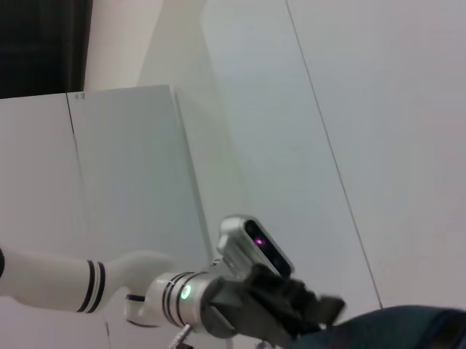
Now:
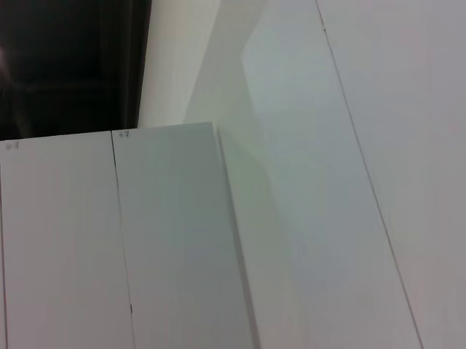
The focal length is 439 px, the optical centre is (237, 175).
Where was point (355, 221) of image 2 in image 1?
[310, 166]
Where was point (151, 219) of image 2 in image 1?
[112, 179]
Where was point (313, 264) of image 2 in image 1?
[271, 209]
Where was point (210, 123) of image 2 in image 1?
[167, 85]
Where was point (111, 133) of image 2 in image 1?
[66, 95]
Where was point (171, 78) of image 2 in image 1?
[122, 41]
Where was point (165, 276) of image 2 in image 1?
[128, 232]
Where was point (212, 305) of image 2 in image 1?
[174, 257]
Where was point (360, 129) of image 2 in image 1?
[314, 84]
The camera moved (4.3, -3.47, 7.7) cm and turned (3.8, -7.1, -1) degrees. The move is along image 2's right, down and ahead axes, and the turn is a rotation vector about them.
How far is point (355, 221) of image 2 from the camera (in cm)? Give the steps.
In image 1: (310, 166)
Lens distortion: small
Without the rotation = (310, 166) rotated by (-3.8, 7.1, 1) degrees = (367, 197)
Disparity in y = 197 - 221 = -24 px
Pixels from centre = 197 - 175 = 22 px
Depth = (focal length × move down - pixels from centre × move ahead) / disparity = (439 × (-3.47) - 22 × 7.7) / (-24) = (-1523.33 - 169.4) / (-24) = -1692.73 / (-24) = 70.5 cm
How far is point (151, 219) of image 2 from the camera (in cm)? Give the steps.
In image 1: (112, 179)
Lens distortion: small
Without the rotation = (112, 179) rotated by (-3.8, 7.1, 1) degrees = (169, 206)
Disparity in x = 169 - 151 = 18 px
Pixels from centre = 169 - 237 = -68 px
Depth = (focal length × move right - pixels from centre × move ahead) / disparity = (439 × 4.3 - (-68) × 7.7) / 18 = (1887.7 - (-523.6)) / 18 = 2411.3 / 18 = 134.0 cm
